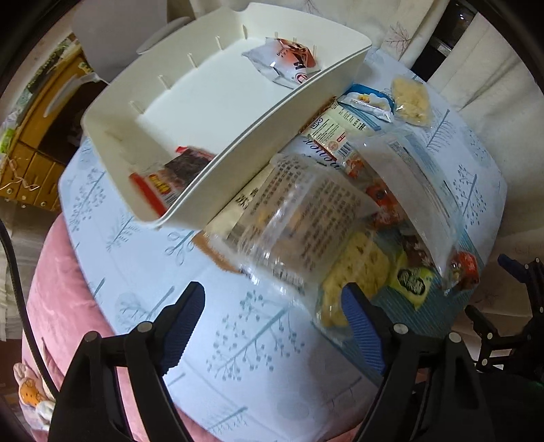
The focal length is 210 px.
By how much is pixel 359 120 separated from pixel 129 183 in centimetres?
25.2

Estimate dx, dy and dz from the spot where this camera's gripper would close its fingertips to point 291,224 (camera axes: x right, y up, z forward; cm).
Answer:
(1.5, 3.9, 1.9)

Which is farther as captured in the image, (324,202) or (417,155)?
(417,155)

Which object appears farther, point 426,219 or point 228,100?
point 228,100

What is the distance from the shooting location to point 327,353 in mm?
189

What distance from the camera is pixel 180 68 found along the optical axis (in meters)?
0.237

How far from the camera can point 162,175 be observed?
0.618 feet

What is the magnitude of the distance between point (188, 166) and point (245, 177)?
0.207 feet

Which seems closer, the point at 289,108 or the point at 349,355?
the point at 289,108

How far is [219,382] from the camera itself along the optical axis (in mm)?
191

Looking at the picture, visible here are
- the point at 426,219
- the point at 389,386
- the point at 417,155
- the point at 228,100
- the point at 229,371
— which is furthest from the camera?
the point at 228,100

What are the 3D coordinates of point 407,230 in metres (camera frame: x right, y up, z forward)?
(0.147, 0.000, 0.191)

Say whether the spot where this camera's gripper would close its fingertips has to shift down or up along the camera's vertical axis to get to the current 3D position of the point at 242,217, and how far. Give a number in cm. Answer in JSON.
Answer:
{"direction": "up", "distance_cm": 4.5}

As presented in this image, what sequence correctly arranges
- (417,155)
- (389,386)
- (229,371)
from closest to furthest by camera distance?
(389,386) → (417,155) → (229,371)

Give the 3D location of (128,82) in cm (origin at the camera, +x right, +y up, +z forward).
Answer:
(-20.3, 21.0, 18.8)

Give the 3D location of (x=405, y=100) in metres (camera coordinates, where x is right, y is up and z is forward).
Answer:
(0.179, 0.172, 0.195)

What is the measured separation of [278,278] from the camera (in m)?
0.153

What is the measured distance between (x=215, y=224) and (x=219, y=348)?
0.440ft

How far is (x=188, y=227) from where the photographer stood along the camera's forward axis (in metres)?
0.179

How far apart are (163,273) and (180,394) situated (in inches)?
6.53

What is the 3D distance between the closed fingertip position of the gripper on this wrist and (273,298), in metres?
0.079

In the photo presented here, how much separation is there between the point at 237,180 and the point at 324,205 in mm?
83

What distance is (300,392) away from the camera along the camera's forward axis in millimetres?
184

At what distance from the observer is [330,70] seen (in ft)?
0.468

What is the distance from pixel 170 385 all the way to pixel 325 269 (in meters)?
0.245

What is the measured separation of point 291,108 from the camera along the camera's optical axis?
0.155 m

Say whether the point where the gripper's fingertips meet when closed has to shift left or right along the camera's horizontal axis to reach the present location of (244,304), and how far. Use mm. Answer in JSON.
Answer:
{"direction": "left", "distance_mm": 26}
